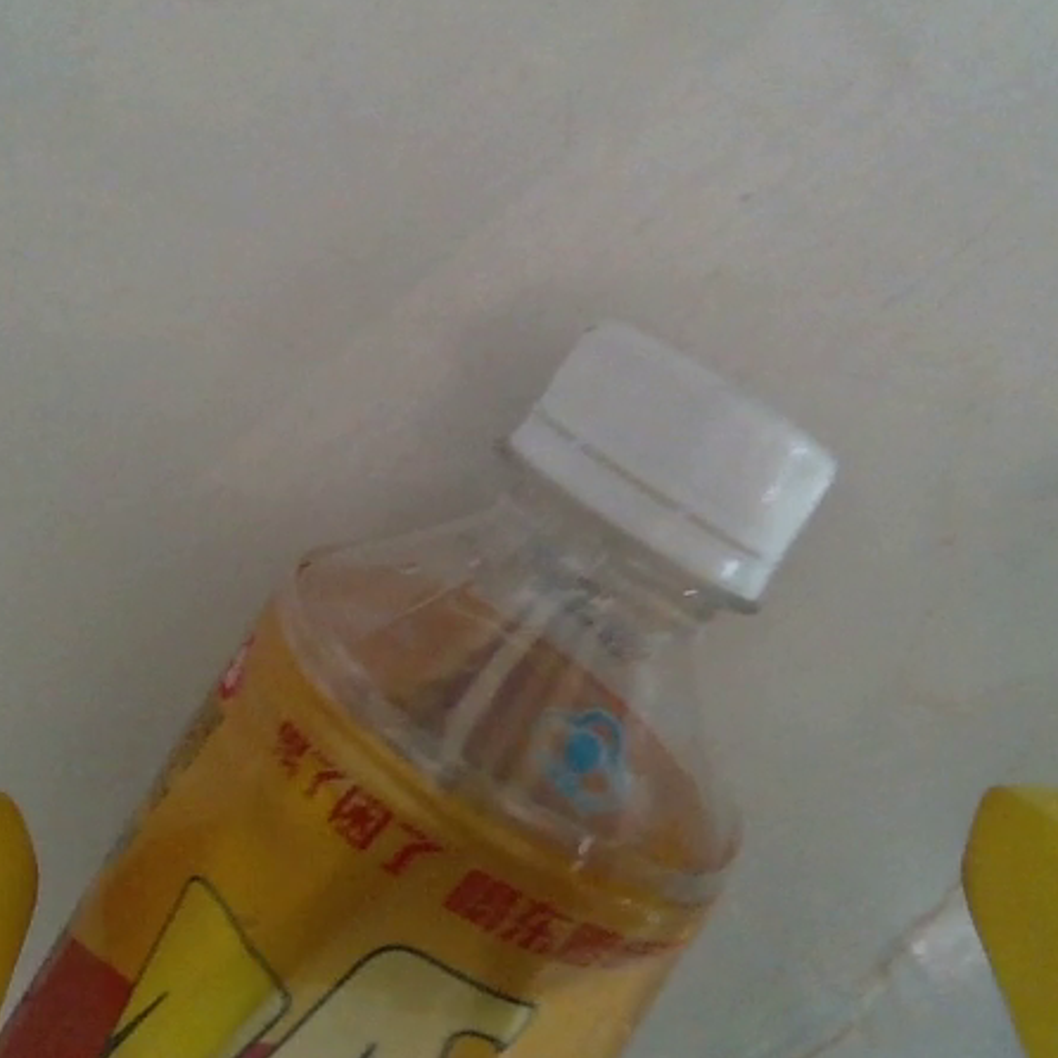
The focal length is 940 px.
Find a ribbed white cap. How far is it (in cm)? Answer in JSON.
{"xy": [698, 470], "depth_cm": 8.8}
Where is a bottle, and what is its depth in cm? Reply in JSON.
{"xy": [435, 836], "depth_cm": 8.0}
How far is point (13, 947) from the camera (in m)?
0.092
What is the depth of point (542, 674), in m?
0.093
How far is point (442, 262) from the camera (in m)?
0.127
